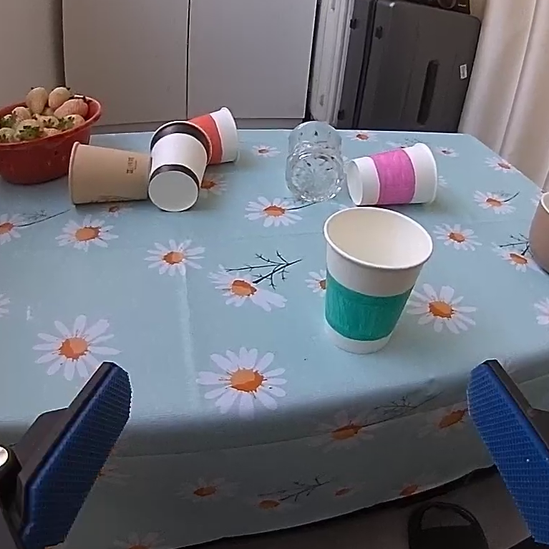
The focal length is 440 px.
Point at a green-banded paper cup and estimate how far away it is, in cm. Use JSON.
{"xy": [372, 290], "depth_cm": 28.7}
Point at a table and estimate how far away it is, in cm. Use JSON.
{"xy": [28, 333], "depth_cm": 30.0}
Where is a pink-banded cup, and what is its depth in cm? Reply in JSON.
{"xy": [391, 174], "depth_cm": 48.8}
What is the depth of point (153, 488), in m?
0.301
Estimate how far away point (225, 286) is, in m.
0.378
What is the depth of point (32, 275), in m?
0.356
